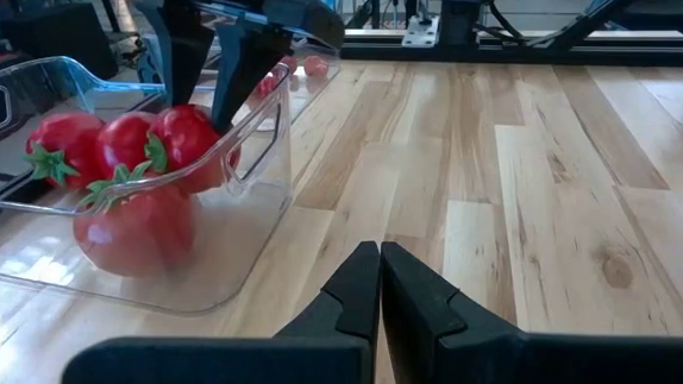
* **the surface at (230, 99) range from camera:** 0.264 m
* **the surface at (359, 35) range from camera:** 0.661 m
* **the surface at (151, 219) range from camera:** 0.235 m
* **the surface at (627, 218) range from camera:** 0.282 m
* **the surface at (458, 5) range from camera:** 0.545 m
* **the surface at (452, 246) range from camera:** 0.271 m
